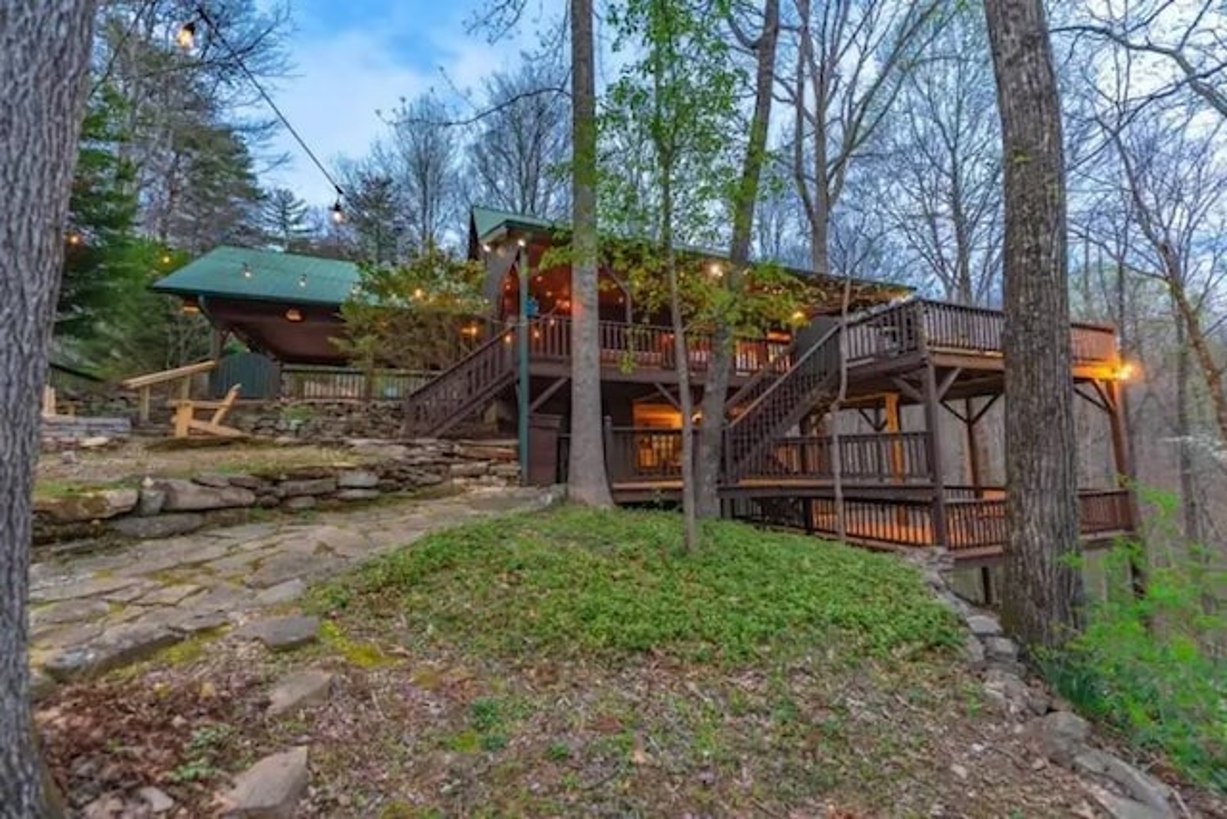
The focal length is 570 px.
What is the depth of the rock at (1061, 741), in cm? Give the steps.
Endpoints: (1039, 718), (1081, 750)
Actual span ≈ 27.7 cm
Span in the image = √((1081 - 1039)² + (750 - 718)²) = 53 px
Distance = focal length · actual span / span in the image = 570 · 27.7 / 53 = 297.9 cm
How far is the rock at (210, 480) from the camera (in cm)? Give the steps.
Endpoints: (192, 480), (228, 481)
Actual span ≈ 35.0 cm
Span in the image = √((228 - 192)² + (481 - 480)²) = 36 px
Distance = focal length · actual span / span in the image = 570 · 35.0 / 36 = 554.2 cm
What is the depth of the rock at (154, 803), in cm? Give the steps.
Endpoints: (146, 787), (164, 814)
Actual span ≈ 10.7 cm
Span in the image = √((164 - 146)² + (814 - 787)²) = 32 px
Distance = focal length · actual span / span in the image = 570 · 10.7 / 32 = 190.6 cm
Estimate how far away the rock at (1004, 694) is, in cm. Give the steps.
Endpoints: (986, 671), (1030, 712)
Actual span ≈ 35.4 cm
Span in the image = √((1030 - 986)² + (712 - 671)²) = 60 px
Distance = focal length · actual span / span in the image = 570 · 35.4 / 60 = 336.3 cm
